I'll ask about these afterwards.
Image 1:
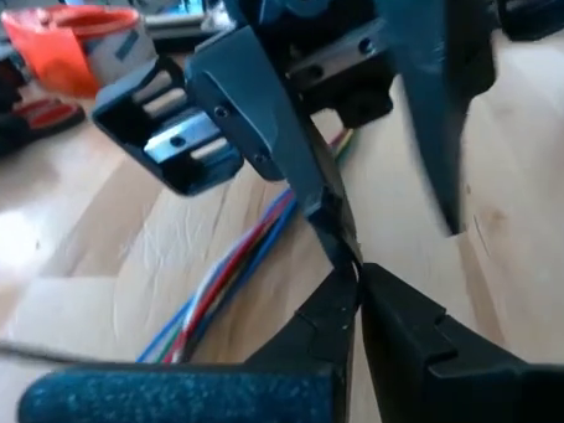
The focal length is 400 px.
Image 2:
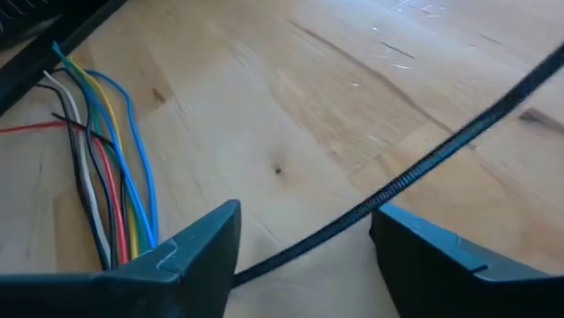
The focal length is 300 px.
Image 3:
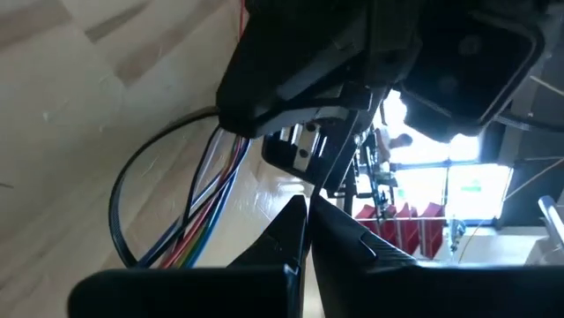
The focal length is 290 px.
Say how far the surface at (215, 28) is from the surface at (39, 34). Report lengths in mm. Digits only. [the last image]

130

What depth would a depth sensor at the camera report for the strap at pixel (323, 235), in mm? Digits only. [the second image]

105

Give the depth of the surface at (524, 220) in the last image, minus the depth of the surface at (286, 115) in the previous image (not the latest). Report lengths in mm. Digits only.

2472

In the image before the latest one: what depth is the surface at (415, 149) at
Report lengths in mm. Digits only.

116

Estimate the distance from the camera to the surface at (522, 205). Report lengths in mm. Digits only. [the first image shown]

204

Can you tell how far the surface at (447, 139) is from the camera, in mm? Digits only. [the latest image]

145

